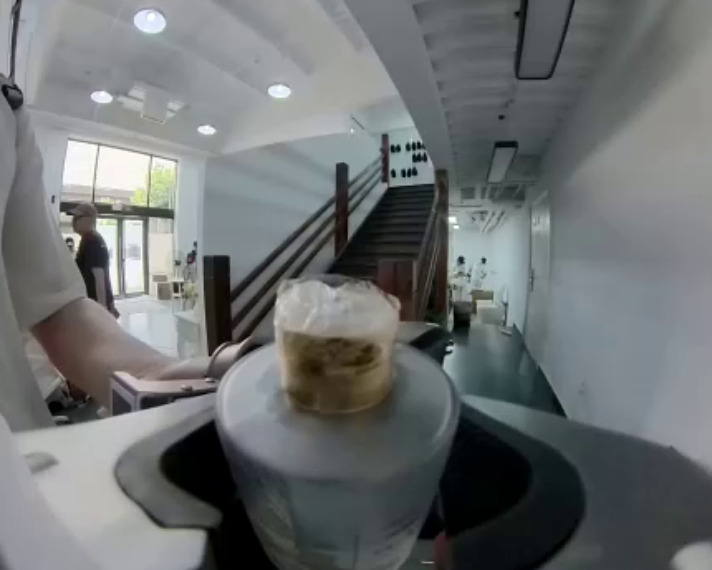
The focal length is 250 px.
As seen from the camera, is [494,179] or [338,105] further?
[338,105]

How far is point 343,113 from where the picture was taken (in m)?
5.726

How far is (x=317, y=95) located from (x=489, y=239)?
566.0 cm

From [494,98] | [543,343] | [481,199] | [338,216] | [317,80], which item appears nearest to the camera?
[494,98]

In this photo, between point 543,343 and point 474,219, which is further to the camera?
point 474,219

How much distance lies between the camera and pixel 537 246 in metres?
2.967

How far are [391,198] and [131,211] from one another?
7.271m

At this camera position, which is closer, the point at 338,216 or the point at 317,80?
the point at 338,216

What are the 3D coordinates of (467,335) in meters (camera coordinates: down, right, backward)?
(0.860, 1.883, -4.045)

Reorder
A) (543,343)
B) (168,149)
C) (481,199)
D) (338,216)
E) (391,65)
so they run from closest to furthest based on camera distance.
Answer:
(391,65) < (543,343) < (338,216) < (481,199) < (168,149)

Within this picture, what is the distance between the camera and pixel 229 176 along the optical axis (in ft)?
5.760

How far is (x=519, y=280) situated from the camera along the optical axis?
401.7 centimetres

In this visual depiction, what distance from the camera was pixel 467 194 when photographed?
165.52 inches

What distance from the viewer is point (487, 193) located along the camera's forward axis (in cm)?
391.7

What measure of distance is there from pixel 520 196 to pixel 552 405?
327.0cm

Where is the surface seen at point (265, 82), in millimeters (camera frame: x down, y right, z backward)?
(-5099, -2212, -4930)

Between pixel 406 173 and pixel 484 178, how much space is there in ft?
11.603

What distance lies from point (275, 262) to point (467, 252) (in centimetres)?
492.4

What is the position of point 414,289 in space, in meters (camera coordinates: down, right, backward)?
(0.020, 0.262, -1.104)

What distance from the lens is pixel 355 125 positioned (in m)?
6.117

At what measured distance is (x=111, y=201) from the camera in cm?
494.7

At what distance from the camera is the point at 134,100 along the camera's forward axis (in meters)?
3.906

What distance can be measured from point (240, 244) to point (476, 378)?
8.983 feet
